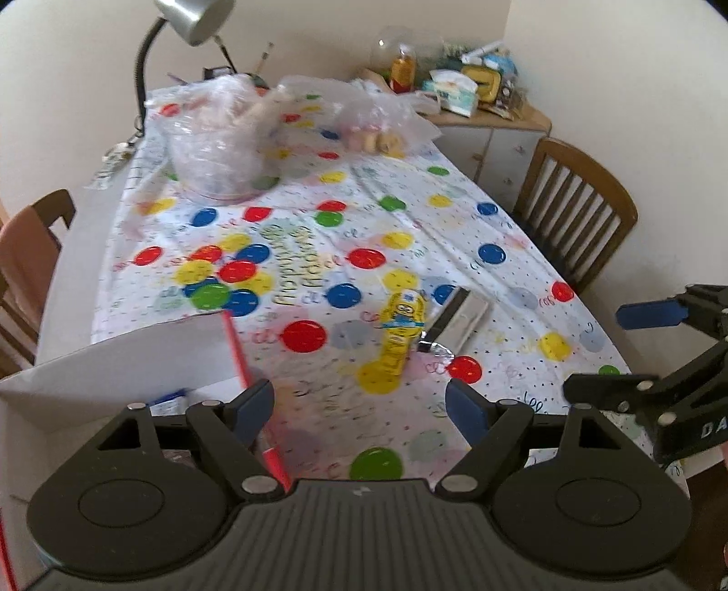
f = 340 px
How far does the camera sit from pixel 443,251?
About 19.2 in from the camera.

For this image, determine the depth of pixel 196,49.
Around 25.5 in.

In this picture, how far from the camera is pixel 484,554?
That's 1.6 in.

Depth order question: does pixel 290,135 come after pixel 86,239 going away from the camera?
yes

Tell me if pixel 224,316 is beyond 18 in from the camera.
no

